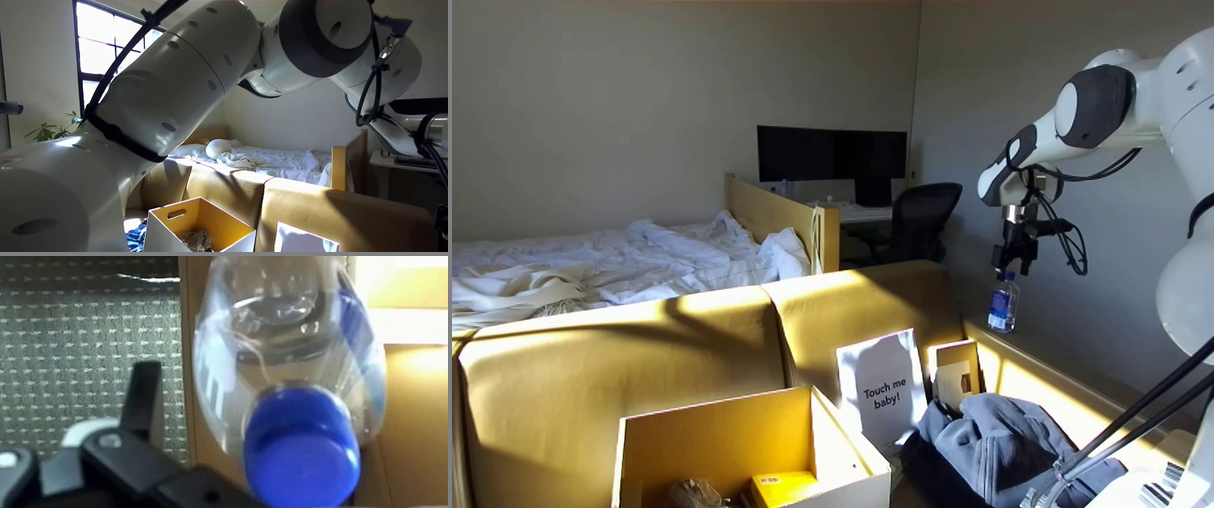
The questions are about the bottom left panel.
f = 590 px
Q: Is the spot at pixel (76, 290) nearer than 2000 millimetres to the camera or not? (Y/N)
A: Y.
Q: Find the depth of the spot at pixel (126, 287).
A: 100.8 centimetres.
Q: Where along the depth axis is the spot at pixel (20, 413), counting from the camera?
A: 111.7 centimetres.
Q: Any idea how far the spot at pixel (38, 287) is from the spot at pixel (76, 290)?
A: 6.6 centimetres.
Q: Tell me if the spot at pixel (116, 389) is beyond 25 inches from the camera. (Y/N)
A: Y.
